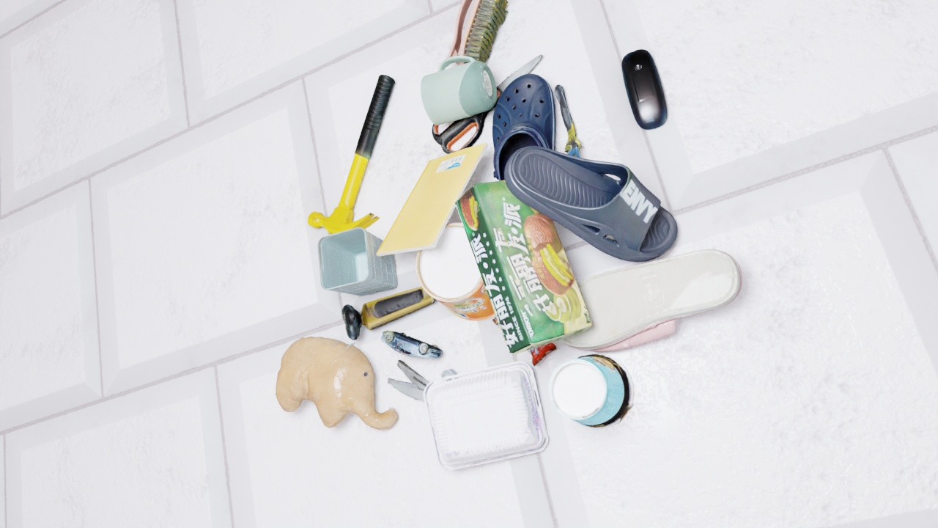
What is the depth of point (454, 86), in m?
1.063
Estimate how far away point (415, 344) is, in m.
1.069
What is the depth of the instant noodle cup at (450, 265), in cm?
104.0
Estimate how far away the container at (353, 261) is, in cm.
111.3
